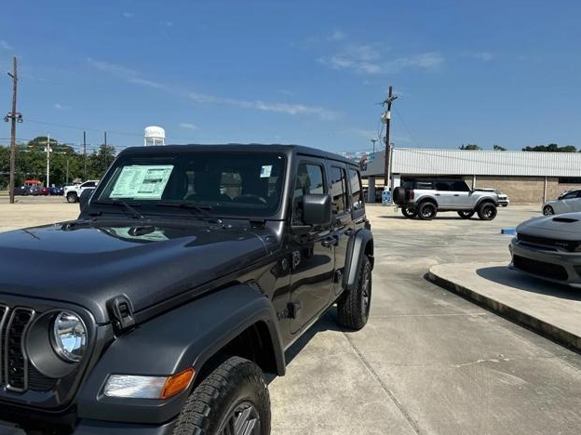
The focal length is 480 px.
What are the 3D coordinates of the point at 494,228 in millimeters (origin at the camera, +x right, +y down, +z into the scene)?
(8088, 424, 19030)

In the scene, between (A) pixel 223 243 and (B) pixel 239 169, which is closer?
(A) pixel 223 243

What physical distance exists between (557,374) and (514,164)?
5014cm

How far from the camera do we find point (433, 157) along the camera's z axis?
48997mm

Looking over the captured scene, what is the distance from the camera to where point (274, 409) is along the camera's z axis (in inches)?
135

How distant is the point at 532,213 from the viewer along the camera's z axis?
104 ft

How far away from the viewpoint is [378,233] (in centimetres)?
1612

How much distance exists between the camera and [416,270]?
937cm

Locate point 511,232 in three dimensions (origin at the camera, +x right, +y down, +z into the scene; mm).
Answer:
(7480, 520, 16265)

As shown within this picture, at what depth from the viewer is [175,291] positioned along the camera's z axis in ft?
6.62

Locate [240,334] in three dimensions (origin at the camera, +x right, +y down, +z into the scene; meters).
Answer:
(-0.25, 0.58, 2.37)

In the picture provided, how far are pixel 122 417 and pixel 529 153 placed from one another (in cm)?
5441

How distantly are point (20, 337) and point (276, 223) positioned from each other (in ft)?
5.51

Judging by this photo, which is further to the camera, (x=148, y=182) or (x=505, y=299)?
(x=505, y=299)

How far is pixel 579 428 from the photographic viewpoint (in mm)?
3192

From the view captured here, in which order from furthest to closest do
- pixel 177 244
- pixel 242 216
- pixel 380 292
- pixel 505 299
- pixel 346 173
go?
pixel 380 292 > pixel 505 299 > pixel 346 173 > pixel 242 216 > pixel 177 244

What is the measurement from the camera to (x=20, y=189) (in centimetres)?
6821

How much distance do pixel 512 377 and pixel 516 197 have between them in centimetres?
5095

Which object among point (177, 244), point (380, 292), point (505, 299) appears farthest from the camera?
point (380, 292)

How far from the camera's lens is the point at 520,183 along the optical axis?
49813 mm

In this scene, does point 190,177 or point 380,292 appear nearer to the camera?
point 190,177

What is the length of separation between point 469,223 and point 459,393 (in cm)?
1896

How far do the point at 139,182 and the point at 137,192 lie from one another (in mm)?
94
